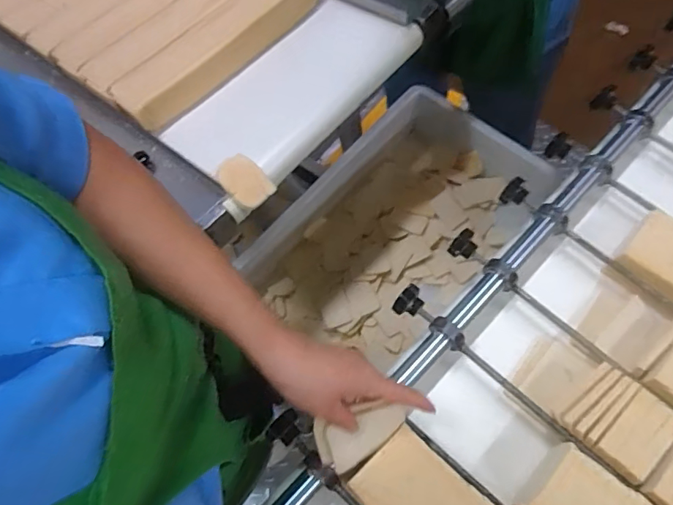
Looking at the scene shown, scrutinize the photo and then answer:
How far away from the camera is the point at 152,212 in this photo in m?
0.361

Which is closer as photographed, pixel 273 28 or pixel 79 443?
pixel 79 443

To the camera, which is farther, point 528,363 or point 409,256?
point 409,256

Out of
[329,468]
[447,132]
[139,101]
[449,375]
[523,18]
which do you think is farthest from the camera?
[447,132]

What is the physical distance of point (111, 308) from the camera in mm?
263

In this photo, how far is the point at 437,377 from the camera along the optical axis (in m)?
0.524

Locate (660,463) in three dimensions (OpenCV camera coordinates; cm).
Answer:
(29.5, 19.2, 45.3)

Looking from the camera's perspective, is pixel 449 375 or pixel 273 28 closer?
pixel 449 375

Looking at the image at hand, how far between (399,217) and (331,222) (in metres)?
0.153

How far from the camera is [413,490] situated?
0.442 m

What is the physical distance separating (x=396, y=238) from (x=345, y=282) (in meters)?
0.143

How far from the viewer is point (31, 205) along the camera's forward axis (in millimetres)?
267

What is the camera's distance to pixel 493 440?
509 mm

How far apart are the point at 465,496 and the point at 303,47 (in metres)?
0.673

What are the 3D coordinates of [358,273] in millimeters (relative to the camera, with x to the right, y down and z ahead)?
(46, 43, 1034)

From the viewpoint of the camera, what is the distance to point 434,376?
52.3 centimetres

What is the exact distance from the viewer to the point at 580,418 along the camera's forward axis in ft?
1.521

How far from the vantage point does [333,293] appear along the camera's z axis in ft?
3.341

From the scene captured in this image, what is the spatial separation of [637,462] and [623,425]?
32 mm

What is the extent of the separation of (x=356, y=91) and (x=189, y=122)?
0.259 m

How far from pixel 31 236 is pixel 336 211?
87.5 cm

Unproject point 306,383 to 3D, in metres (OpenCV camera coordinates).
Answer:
(-0.022, 0.098, 0.371)

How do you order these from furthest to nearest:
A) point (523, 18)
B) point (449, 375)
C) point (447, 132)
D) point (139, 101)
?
point (447, 132) > point (523, 18) > point (139, 101) > point (449, 375)
